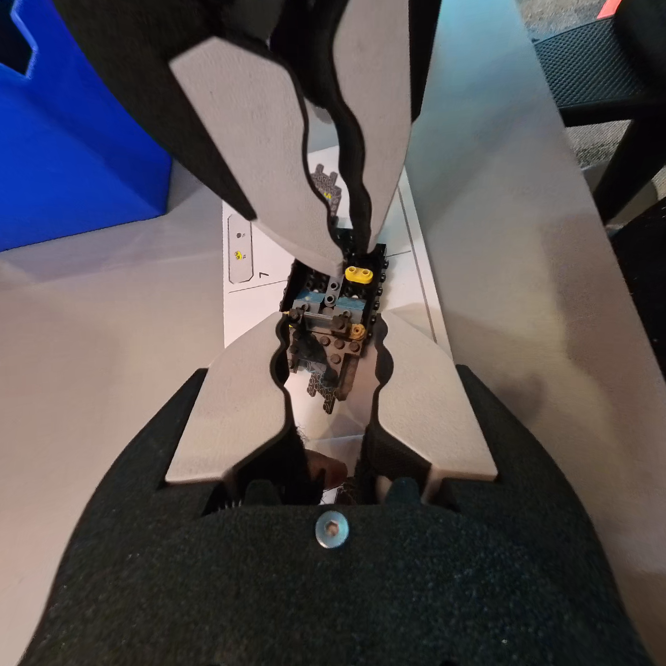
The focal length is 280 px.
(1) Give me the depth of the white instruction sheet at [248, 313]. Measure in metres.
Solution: It's about 0.176 metres away.
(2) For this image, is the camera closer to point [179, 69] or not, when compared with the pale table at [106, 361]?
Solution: Yes
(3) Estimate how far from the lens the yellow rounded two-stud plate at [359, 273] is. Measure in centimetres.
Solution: Looks like 15.7 centimetres.
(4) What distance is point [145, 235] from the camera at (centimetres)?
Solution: Around 21.7 centimetres.
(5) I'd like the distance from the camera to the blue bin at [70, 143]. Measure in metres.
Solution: Looks like 0.152 metres.
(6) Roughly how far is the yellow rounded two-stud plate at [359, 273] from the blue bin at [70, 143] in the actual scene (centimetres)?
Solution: Around 17.0 centimetres.
